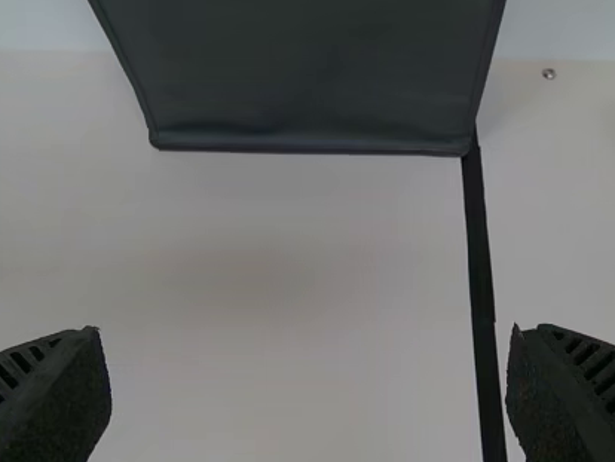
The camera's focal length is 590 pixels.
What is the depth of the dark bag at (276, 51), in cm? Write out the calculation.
Physical size: about 28.6 cm
Opposite edges: (116, 51), (492, 51)
Size in the image = 492 - 116 = 376 px
Depth = focal length * physical size / size in the image = 590 * 28.6 / 376 = 44.9 cm
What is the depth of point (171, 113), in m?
0.50
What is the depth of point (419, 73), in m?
0.46
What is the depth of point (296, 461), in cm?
41.8
